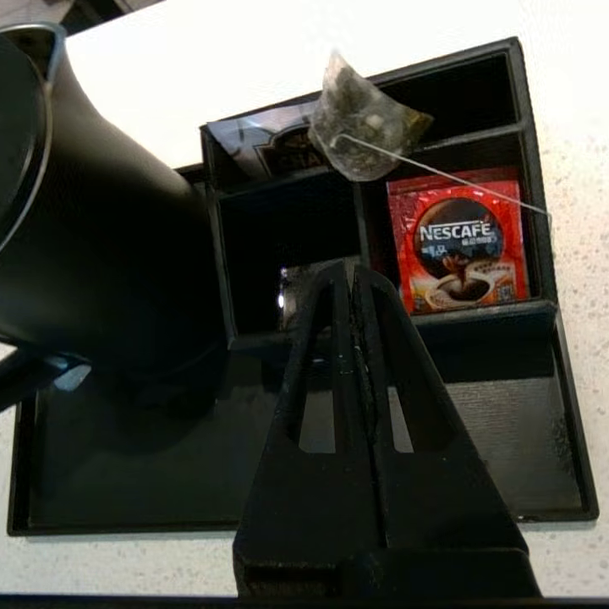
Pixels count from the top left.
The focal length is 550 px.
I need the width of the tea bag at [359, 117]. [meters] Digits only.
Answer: 0.046
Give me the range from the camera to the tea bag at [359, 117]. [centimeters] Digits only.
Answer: 25.0
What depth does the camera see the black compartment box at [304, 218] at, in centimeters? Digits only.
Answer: 31.5
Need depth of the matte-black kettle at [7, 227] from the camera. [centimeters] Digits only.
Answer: 21.2
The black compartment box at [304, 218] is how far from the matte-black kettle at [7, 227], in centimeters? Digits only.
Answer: 15.5
